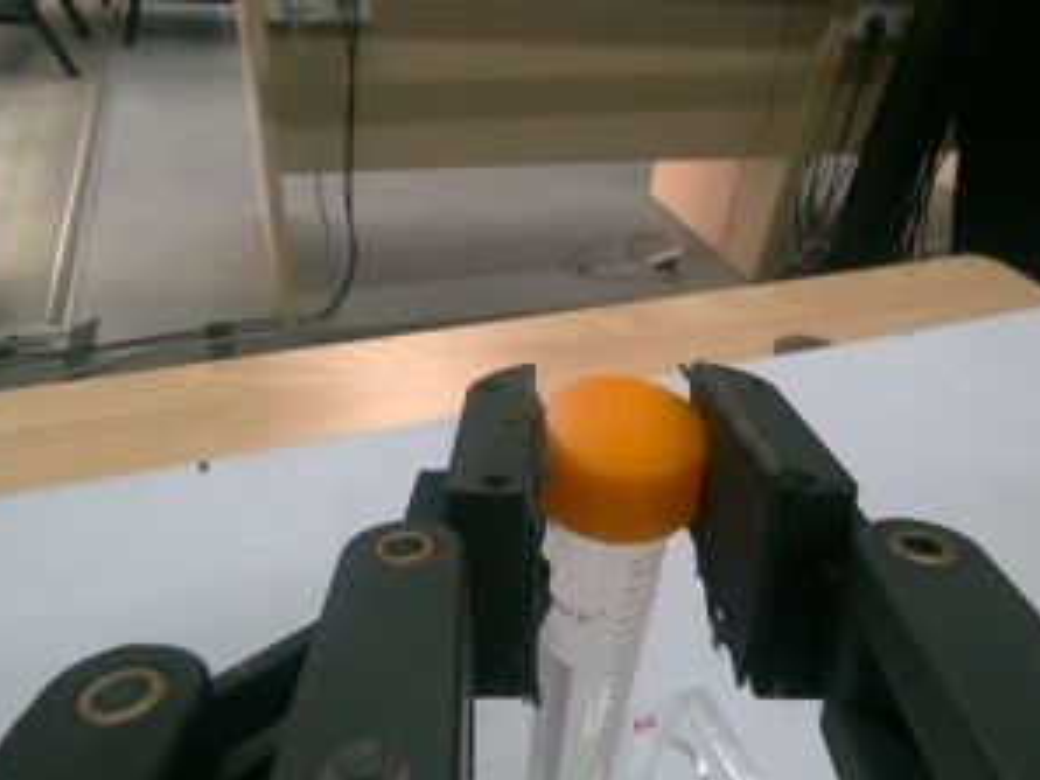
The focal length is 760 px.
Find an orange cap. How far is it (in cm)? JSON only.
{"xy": [625, 431], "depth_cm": 10.0}
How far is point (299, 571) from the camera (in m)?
0.28
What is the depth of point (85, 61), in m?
2.90
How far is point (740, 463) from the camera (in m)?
0.09
